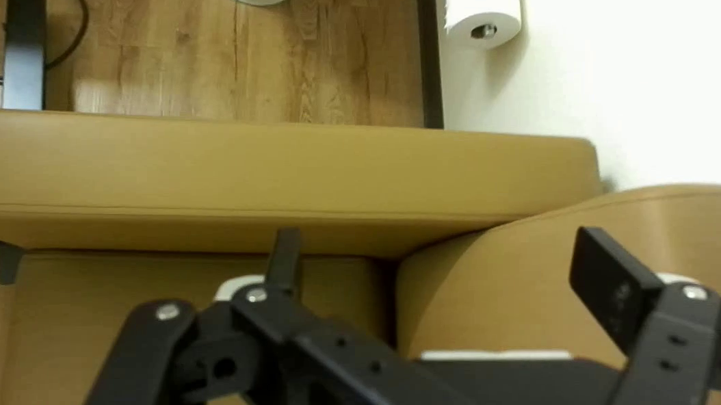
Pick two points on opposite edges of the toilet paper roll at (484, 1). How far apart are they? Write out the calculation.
Real span ≈ 11.8 cm
Opposite edges: (445, 1), (520, 1)
Span in pixels = 520 - 445 = 75 px
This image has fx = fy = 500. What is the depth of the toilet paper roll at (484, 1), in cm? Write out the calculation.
Distance = focal length × real span / span in pixels = 500 × 11.8 / 75 = 78.7 cm
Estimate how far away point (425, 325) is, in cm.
59.3
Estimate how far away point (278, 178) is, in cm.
49.0
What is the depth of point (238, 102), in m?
1.22
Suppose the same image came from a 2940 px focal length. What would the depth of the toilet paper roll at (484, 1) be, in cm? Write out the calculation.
Distance = focal length × real span / span in pixels = 2940 × 11.8 / 75 = 462.6 cm
